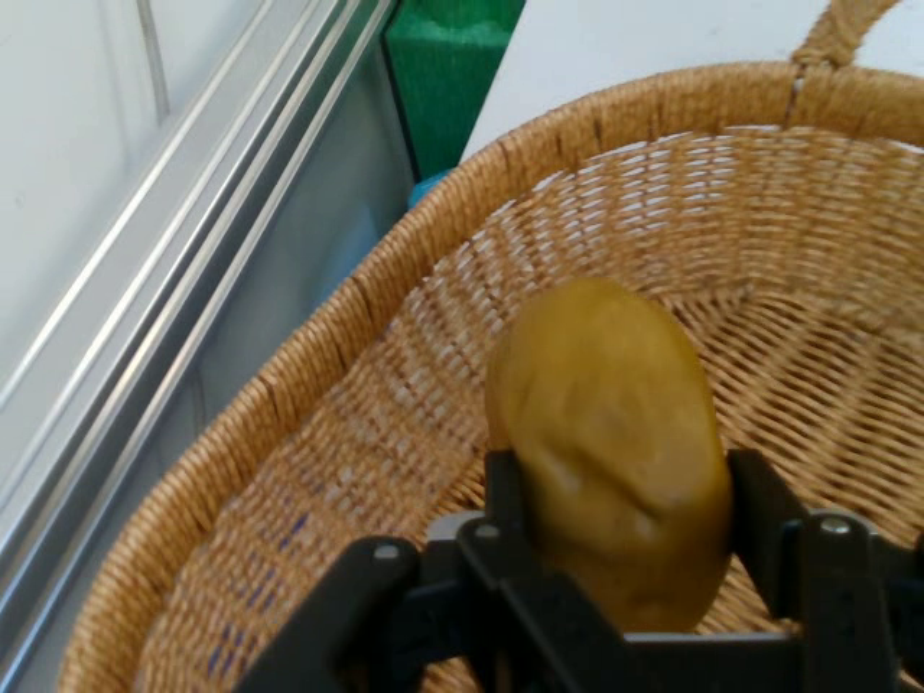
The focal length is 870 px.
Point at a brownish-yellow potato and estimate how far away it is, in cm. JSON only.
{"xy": [598, 397], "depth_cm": 17.2}
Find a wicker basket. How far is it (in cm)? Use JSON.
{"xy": [748, 195], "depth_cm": 32.8}
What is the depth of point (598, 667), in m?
0.095
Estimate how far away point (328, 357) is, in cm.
26.8
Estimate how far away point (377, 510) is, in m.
0.296
